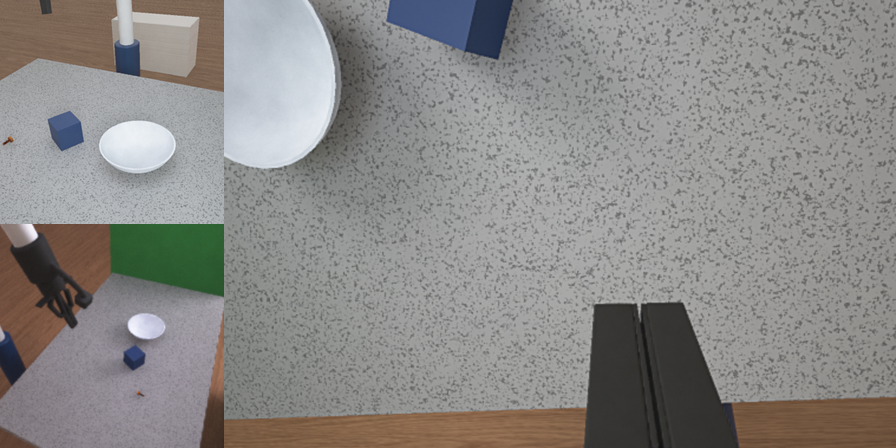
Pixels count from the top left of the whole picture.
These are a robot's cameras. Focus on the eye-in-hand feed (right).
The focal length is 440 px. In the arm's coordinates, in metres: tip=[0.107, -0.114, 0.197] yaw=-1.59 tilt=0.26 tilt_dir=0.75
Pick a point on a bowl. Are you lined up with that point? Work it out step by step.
Bowl: pixel (274, 67)
Going straight down, the gripper lands at: (665, 181)
Offset right in the image: about -0.307 m
Offset up in the image: about 0.087 m
Image right, in the arm's axes = (cos(yaw), sin(yaw)) = (cos(-1.59), sin(-1.59)) = (-0.019, -1.000)
Image up, in the arm's axes = (-sin(yaw), cos(yaw)) = (1.000, -0.019)
Move = offset right * image right + offset up * image up = -0.307 * (-0.019, -1.000) + 0.087 * (1.000, -0.019) = (0.093, 0.305) m
New position = tip + move = (0.107, -0.114) + (0.093, 0.305) = (0.200, 0.191) m
Length of the move = sqrt(0.093^2 + 0.305^2) = 0.319 m
Lined up (within 0.02 m)? 0.319 >= 0.02, so no
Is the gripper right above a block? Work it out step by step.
Block: pixel (453, 1)
Going straight down, the gripper lands at: (665, 181)
Offset right in the image: about -0.126 m
Offset up in the image: about 0.115 m
Image right, in the arm's axes = (cos(yaw), sin(yaw)) = (cos(-1.59), sin(-1.59)) = (-0.019, -1.000)
Image up, in the arm's axes = (-sin(yaw), cos(yaw)) = (1.000, -0.019)
Move = offset right * image right + offset up * image up = -0.126 * (-0.019, -1.000) + 0.115 * (1.000, -0.019) = (0.117, 0.124) m
New position = tip + move = (0.107, -0.114) + (0.117, 0.124) = (0.224, 0.010) m
Length of the move = sqrt(0.117^2 + 0.124^2) = 0.170 m
Lined up (within 0.02 m)? 0.170 >= 0.02, so no
